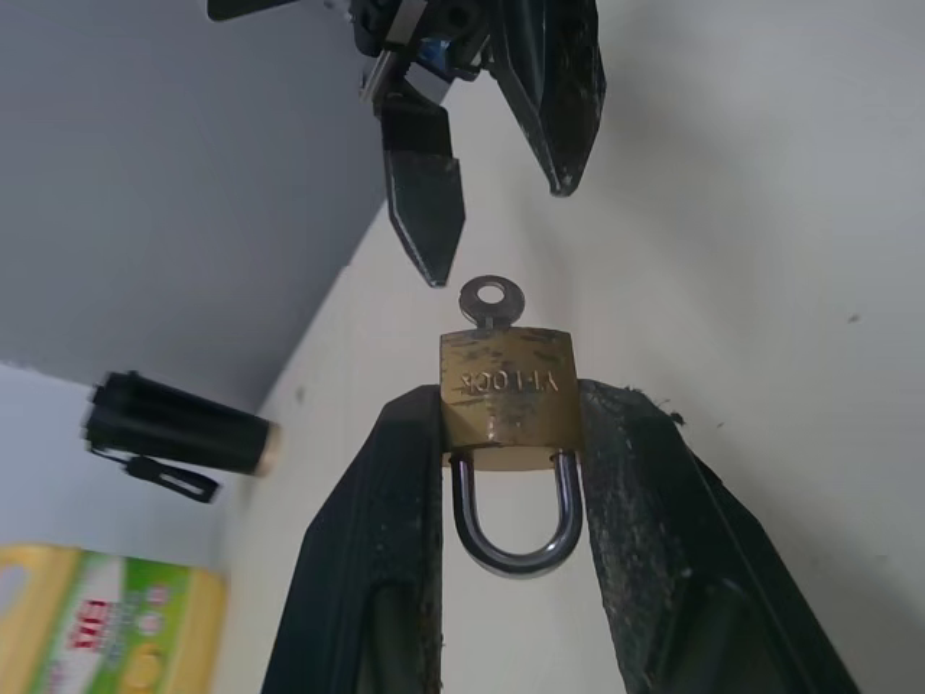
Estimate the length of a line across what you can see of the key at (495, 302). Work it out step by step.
True size ≈ 1.3 cm
Opposite edges: (458, 302), (523, 302)
Size in the image = 523 - 458 = 65 px
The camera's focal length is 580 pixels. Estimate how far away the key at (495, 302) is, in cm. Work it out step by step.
Depth = focal length × true size / size in the image = 580 × 1.3 / 65 = 11.6 cm
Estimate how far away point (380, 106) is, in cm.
19.9
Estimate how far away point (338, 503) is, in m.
0.069
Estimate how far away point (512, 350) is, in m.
0.098
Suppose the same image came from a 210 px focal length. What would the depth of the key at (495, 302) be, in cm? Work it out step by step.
Depth = focal length × true size / size in the image = 210 × 1.3 / 65 = 4.2 cm
